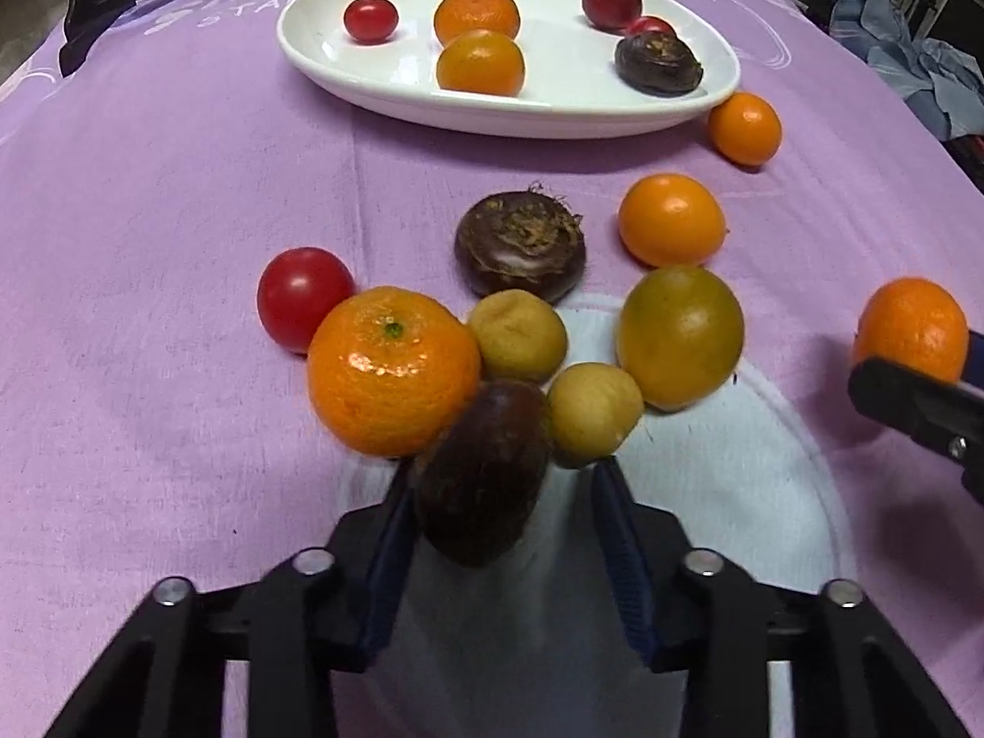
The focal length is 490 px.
I'm curious, is the dark brown fruit at pixel [483, 471] narrower than 0.062 meters?
Answer:
yes
Left or right: which way does the white plate at pixel [324, 47] travel to reach the greenish round fruit at pixel [679, 336] in this shot?
Answer:
right
Determine whether the red tomato at pixel [305, 297] must move left or right to become horizontally centred in the image.
Answer:
right
